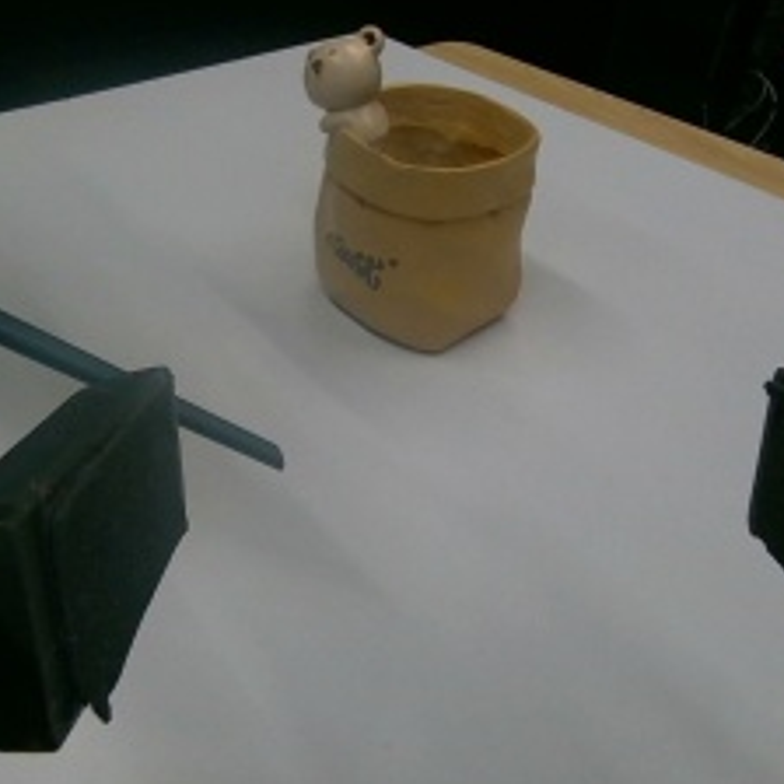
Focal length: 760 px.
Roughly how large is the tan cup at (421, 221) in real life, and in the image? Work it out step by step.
True span ≈ 10.3 cm
Endpoints: (405, 345), (440, 85)
Span in pixels = √((440 - 405)² + (345 - 85)²) = 262 px
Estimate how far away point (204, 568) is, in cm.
21.7
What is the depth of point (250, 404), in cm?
27.0
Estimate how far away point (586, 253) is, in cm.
35.4
